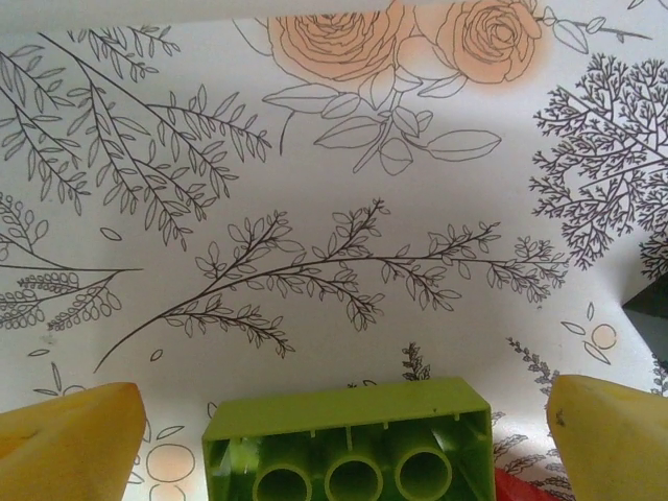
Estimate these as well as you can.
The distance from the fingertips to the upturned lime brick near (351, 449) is 12 mm.
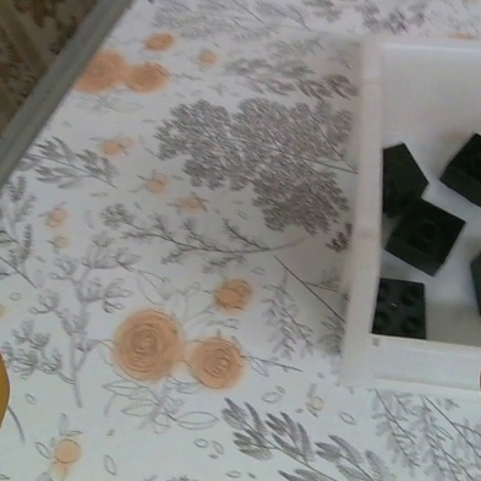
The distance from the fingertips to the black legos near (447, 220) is 209 mm.
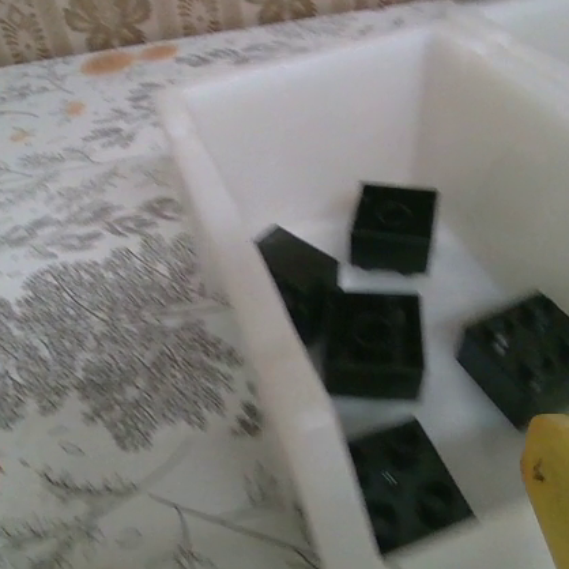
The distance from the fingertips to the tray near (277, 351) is 21 mm.
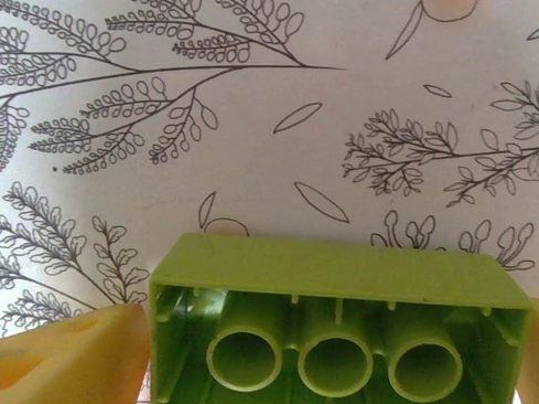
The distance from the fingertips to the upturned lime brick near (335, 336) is 21 mm.
